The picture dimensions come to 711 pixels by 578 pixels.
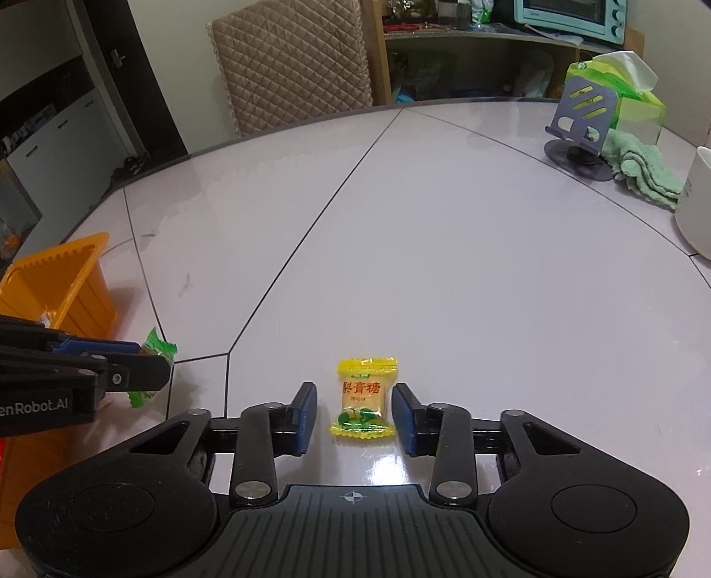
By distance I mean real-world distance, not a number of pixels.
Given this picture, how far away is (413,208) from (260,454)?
0.796ft

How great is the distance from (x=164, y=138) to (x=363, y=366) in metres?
3.167

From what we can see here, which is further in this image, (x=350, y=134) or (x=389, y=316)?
(x=350, y=134)

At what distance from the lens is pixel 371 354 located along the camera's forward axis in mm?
197

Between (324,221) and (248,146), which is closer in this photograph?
(324,221)

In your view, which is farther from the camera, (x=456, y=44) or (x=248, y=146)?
(x=456, y=44)

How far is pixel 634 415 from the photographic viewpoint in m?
0.140

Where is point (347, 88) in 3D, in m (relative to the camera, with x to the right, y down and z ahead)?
(-0.023, -0.589, 0.882)

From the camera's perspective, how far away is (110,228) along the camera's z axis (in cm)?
36.0

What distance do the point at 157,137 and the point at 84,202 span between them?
3.175ft

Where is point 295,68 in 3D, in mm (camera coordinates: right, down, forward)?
(-170, -637, 829)

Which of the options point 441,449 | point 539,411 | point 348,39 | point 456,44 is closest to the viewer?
point 441,449

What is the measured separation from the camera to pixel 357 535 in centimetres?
4.4

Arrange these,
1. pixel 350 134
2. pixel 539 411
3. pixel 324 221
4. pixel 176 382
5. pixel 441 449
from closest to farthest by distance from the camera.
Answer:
pixel 441 449 → pixel 539 411 → pixel 176 382 → pixel 324 221 → pixel 350 134

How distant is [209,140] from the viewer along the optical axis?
1.196 m

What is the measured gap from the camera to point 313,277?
24.2 cm

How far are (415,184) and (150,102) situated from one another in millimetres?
2990

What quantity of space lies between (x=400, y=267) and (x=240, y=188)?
20.9cm

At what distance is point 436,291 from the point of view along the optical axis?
218 mm

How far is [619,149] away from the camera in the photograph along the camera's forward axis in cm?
26.3

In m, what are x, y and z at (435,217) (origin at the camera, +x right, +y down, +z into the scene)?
(0.063, -0.058, 0.266)

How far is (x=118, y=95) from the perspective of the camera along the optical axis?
6.717 feet

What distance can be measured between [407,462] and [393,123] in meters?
0.381
